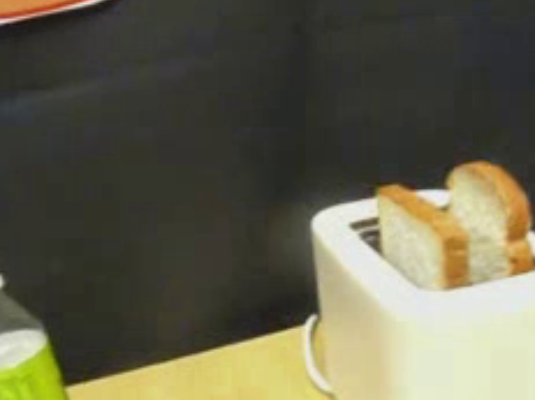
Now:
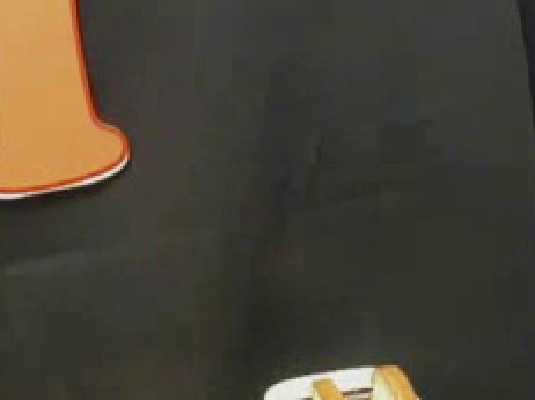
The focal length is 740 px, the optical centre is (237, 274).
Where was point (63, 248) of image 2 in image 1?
[60, 81]
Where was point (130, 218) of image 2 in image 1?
[137, 45]
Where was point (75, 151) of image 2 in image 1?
out of view
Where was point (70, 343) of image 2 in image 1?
[67, 198]
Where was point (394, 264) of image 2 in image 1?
[428, 106]
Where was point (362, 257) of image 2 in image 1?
[394, 97]
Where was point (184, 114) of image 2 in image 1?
out of view
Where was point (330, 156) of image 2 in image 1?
out of view
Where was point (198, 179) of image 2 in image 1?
out of view
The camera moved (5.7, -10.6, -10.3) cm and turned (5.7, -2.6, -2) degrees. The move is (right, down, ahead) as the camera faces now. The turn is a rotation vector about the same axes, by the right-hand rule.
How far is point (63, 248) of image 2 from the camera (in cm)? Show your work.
Same point in image 1: (60, 81)
Lens distortion: too large to triangulate
Depth by eye ≈ 78.2 cm
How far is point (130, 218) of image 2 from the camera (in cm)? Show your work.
Same point in image 1: (137, 45)
Lens distortion: too large to triangulate
Depth by eye ≈ 78.7 cm
